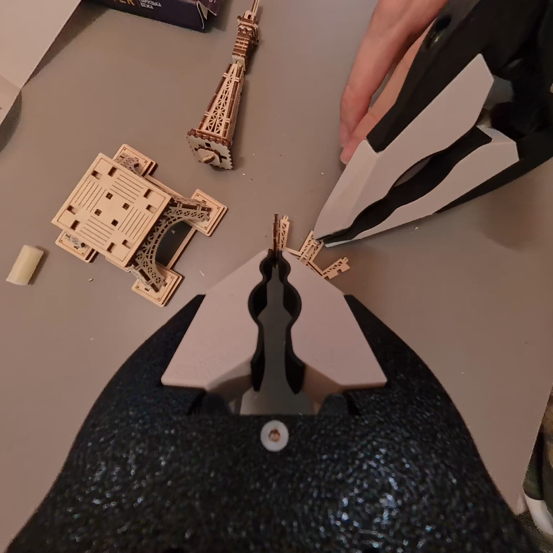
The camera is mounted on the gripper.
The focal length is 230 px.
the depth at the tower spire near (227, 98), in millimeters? 153 mm.
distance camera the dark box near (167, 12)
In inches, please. 6 in.
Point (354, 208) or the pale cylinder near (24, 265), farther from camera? The pale cylinder near (24, 265).
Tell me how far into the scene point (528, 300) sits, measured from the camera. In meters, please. 0.18 m.
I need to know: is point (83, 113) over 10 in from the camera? No.
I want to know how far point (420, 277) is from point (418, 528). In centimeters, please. 17 cm.
